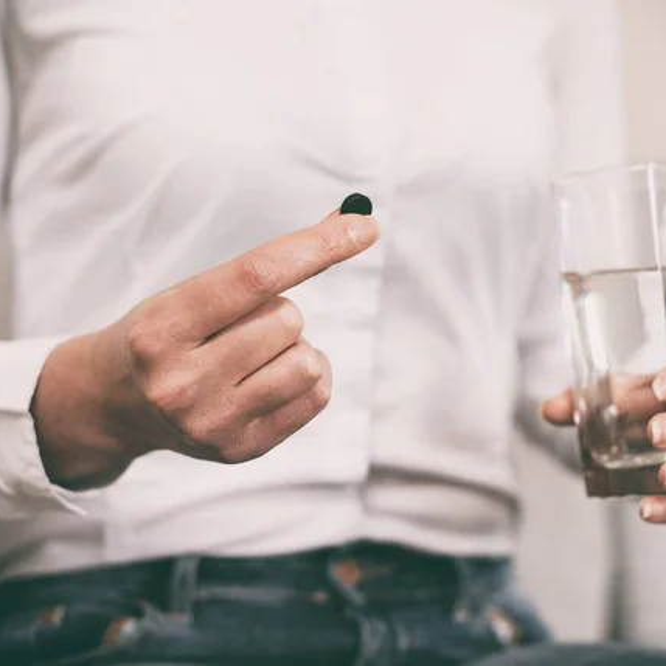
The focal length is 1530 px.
The drinking glass — depth?
=> 68.2 centimetres.
